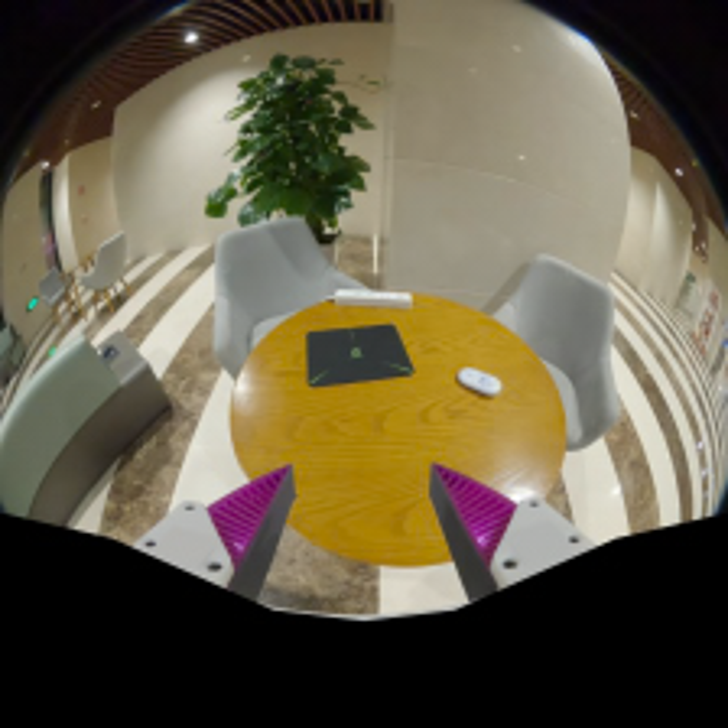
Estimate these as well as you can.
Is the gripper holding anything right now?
No, its jaws are open and empty.
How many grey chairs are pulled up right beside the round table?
Two chairs.
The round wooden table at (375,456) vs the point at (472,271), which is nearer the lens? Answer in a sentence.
In the depth comparison of the round wooden table at (375,456) and the point at (472,271), the closer one is the round wooden table at (375,456).
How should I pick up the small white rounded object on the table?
Grip it gently by its sides.
